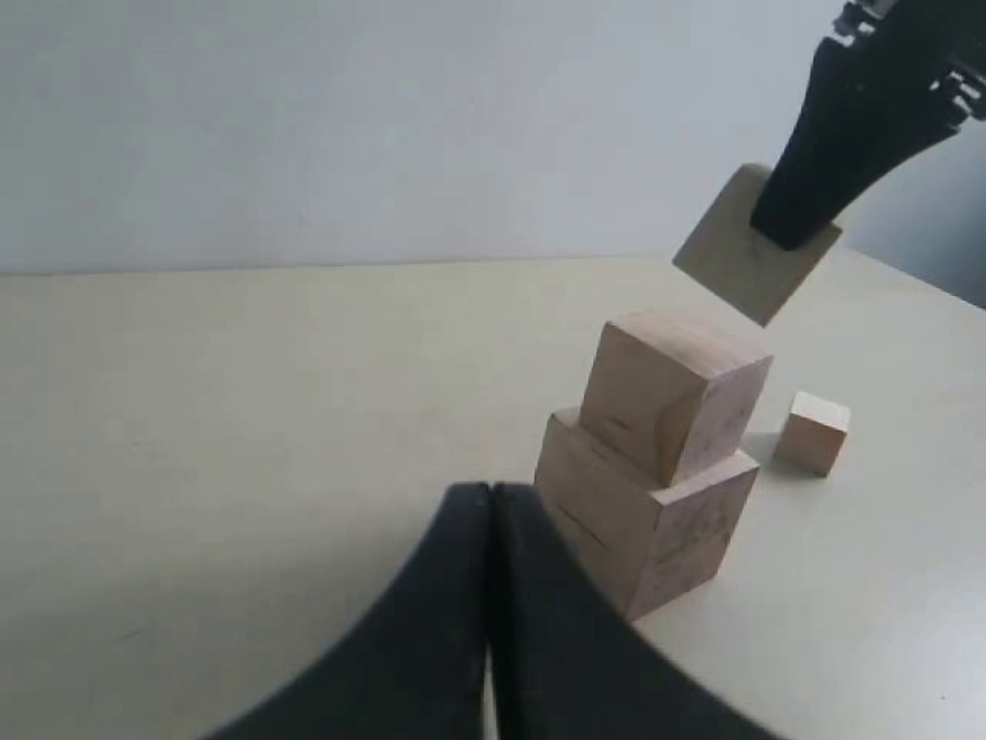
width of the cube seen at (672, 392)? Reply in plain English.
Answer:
I'd say 83 mm.
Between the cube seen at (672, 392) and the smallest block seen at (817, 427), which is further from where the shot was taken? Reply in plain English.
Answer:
I'd go with the smallest block.
